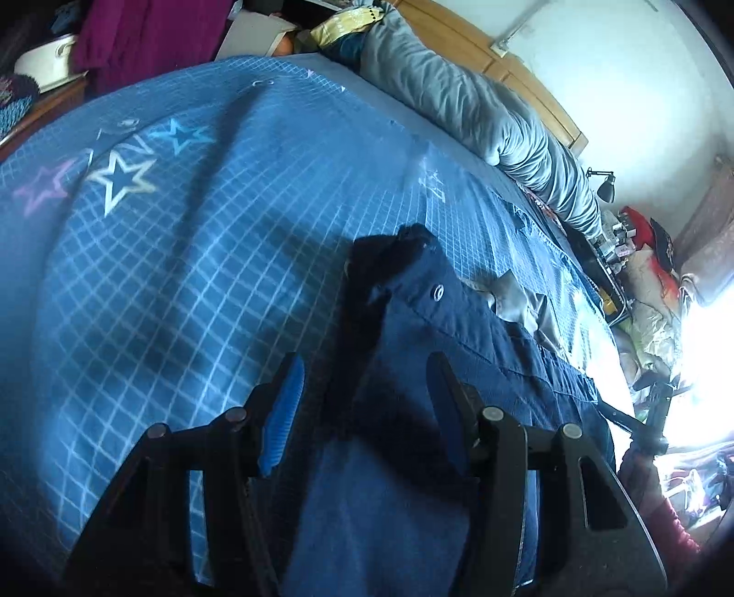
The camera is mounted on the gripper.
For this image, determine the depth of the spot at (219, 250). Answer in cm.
15.9 centimetres.
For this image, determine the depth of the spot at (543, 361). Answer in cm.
28.7 centimetres.
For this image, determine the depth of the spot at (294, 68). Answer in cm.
44.6 centimetres.
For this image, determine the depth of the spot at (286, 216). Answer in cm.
20.6 centimetres.
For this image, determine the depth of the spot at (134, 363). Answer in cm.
10.0 centimetres.
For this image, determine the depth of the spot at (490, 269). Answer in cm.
35.3 centimetres.
